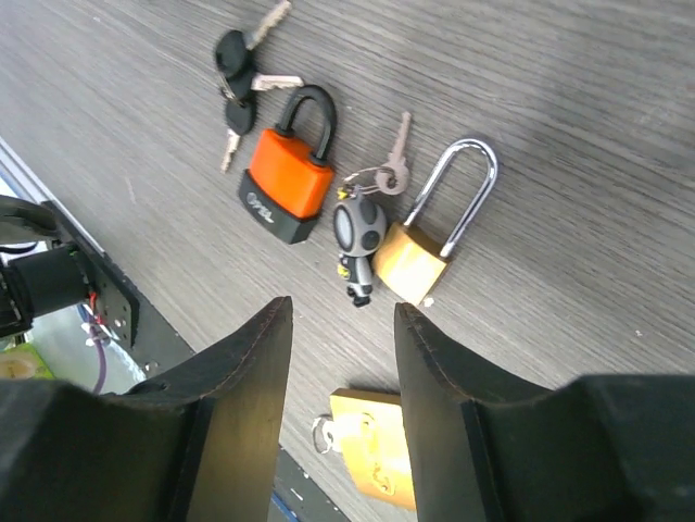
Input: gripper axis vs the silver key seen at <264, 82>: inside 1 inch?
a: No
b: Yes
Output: a
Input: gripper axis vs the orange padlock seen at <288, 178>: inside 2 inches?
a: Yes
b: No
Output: a
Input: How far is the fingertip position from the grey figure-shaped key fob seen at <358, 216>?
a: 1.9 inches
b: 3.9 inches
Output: a
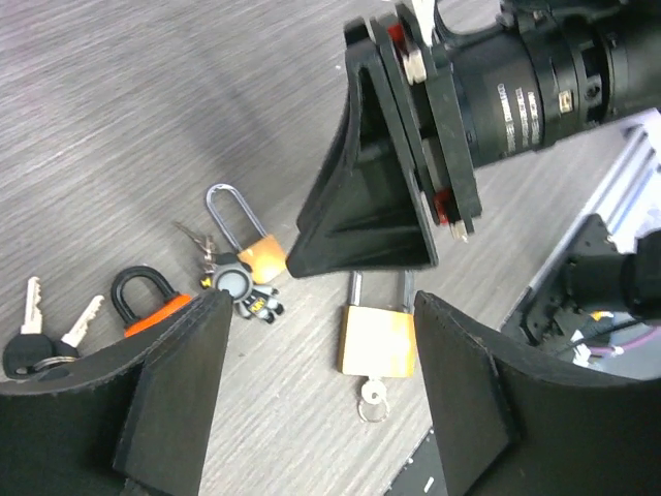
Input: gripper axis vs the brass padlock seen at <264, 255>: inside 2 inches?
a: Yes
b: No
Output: b
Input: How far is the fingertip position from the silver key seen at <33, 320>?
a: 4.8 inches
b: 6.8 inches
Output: b
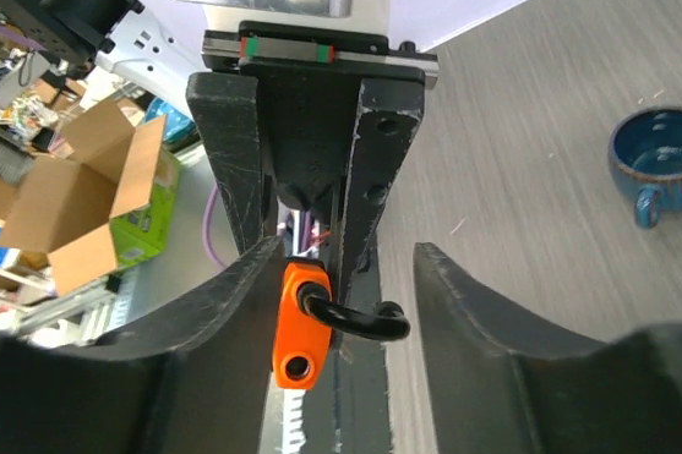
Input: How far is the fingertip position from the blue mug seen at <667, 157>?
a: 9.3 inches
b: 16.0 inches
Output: b
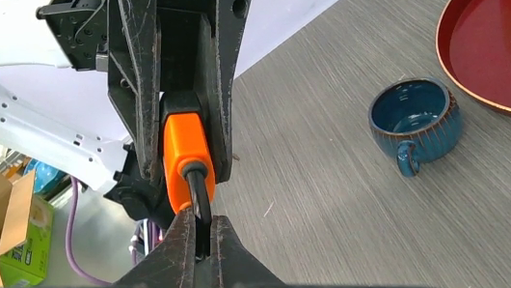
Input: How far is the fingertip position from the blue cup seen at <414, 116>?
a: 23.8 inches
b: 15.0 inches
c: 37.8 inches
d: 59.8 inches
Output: b
